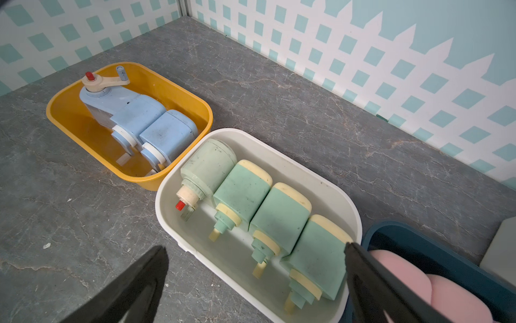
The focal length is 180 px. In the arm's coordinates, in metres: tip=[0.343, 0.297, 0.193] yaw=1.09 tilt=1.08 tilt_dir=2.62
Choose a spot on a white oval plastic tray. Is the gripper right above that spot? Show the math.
White oval plastic tray: pixel (306, 178)
Going straight down, the gripper lands at: (244, 280)
Error right in the image ≈ 0.083 m
Error up in the image ≈ 0.115 m
Image right, in the arm's axes = (cos(yaw), sin(yaw)) = (cos(1.09), sin(1.09)) = (0.462, 0.887)
Image up, in the arm's axes = (-sin(yaw), cos(yaw)) = (-0.887, 0.462)
Move = error right × image right + error up × image up = 0.083 × (0.462, 0.887) + 0.115 × (-0.887, 0.462) = (-0.064, 0.127) m
Goal = tip + move = (0.343, 0.297) + (-0.064, 0.127) = (0.279, 0.424) m
Distance to move = √((-0.064)² + 0.127²) = 0.142 m
Lined up (within 0.02 m)? 0.142 ≥ 0.02, so no
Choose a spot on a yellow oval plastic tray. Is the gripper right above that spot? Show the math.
Yellow oval plastic tray: pixel (179, 92)
Going straight down, the gripper lands at: (244, 280)
Error right in the image ≈ -0.130 m
Error up in the image ≈ 0.258 m
Image right, in the arm's axes = (cos(yaw), sin(yaw)) = (cos(1.09), sin(1.09)) = (0.462, 0.887)
Image up, in the arm's axes = (-sin(yaw), cos(yaw)) = (-0.887, 0.462)
Move = error right × image right + error up × image up = -0.130 × (0.462, 0.887) + 0.258 × (-0.887, 0.462) = (-0.289, 0.004) m
Goal = tip + move = (0.343, 0.297) + (-0.289, 0.004) = (0.054, 0.301) m
Distance to move = √((-0.289)² + 0.004²) = 0.289 m
Lined up (within 0.02 m)? 0.289 ≥ 0.02, so no
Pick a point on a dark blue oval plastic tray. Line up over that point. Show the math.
Dark blue oval plastic tray: pixel (418, 238)
Going straight down, the gripper lands at: (244, 280)
Error right in the image ≈ 0.213 m
Error up in the image ≈ 0.041 m
Image right, in the arm's axes = (cos(yaw), sin(yaw)) = (cos(1.09), sin(1.09)) = (0.462, 0.887)
Image up, in the arm's axes = (-sin(yaw), cos(yaw)) = (-0.887, 0.462)
Move = error right × image right + error up × image up = 0.213 × (0.462, 0.887) + 0.041 × (-0.887, 0.462) = (0.062, 0.208) m
Goal = tip + move = (0.343, 0.297) + (0.062, 0.208) = (0.405, 0.505) m
Distance to move = √(0.062² + 0.208²) = 0.217 m
Lined up to begin with (within 0.02 m)? 0.217 ≥ 0.02, so no
